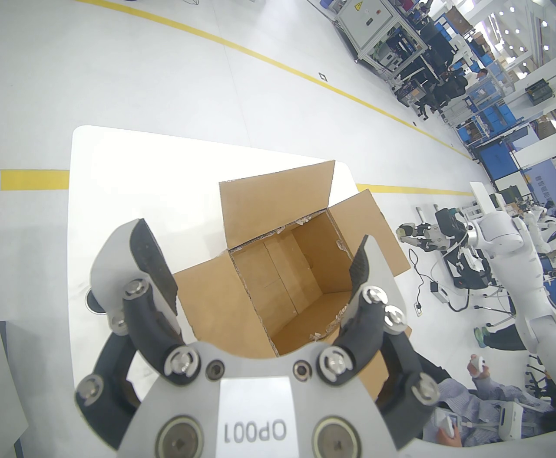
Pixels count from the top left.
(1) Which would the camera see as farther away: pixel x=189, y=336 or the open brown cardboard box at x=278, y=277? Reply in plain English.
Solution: The open brown cardboard box at x=278, y=277 is further.
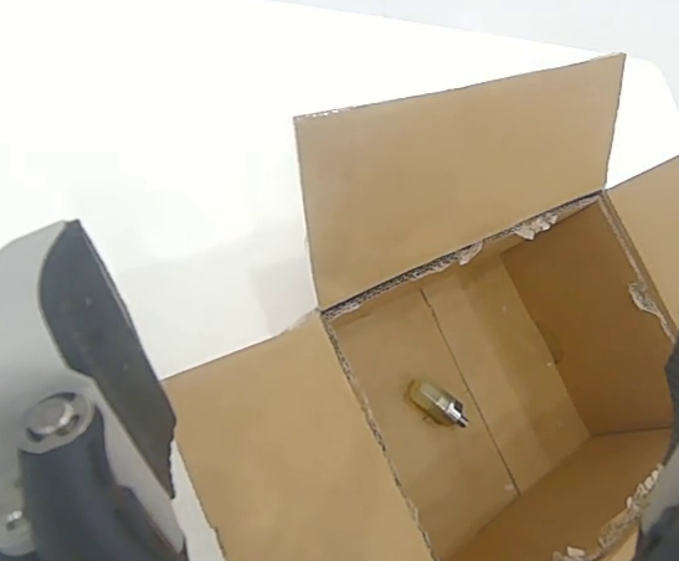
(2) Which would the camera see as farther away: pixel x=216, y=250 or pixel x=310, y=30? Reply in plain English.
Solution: Pixel x=310, y=30 is further.
